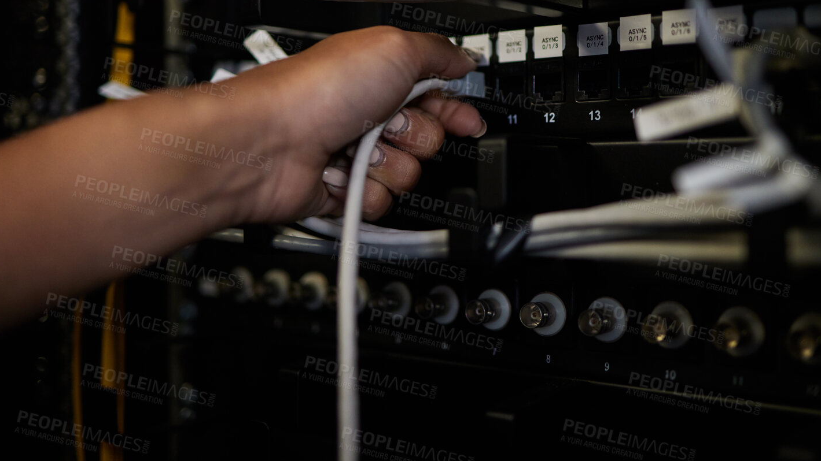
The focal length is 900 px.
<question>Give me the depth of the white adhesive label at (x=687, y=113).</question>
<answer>Roughly 12.2 inches.</answer>
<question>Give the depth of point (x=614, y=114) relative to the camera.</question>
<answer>It's 16.6 inches away.</answer>
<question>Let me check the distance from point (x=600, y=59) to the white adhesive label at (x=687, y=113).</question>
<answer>I'd say 4.7 inches.</answer>
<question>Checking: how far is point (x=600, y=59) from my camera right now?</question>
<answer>Looks like 16.8 inches.</answer>
